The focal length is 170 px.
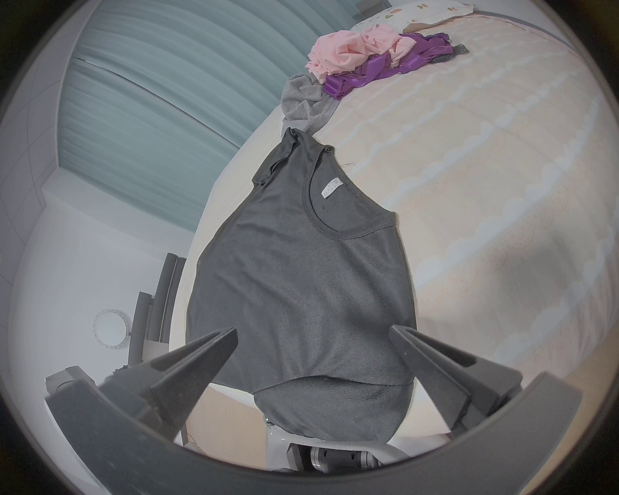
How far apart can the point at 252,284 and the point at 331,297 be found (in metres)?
0.15

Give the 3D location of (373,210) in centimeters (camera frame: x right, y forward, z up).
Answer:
(6.4, 16.0, 3.7)

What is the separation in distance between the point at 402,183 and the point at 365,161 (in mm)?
67

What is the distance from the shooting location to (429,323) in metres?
0.10

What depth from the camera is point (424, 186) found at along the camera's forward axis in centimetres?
13.1

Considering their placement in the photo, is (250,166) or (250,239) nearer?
(250,239)

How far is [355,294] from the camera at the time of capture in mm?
139

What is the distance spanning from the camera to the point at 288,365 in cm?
15.2

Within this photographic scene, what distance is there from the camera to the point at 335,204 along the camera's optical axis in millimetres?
198

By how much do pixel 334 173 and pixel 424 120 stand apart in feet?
0.45

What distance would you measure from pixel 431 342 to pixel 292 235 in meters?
0.20

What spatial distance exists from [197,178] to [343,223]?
6.816ft

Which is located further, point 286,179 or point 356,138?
point 286,179

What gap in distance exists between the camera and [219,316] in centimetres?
29.5

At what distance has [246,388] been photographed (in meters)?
0.17

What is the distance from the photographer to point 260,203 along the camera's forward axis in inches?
13.49

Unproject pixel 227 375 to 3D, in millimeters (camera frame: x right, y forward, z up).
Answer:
(-133, 214, -208)

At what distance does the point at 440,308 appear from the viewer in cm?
9.4

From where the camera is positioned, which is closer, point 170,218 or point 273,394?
point 273,394

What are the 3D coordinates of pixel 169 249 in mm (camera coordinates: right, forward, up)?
(-2046, 2007, -27)

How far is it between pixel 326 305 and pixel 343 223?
0.291 feet

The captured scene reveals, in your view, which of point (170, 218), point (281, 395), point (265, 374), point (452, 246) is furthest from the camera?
point (170, 218)

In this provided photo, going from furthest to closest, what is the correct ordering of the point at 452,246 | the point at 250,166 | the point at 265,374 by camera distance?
the point at 250,166 > the point at 265,374 > the point at 452,246
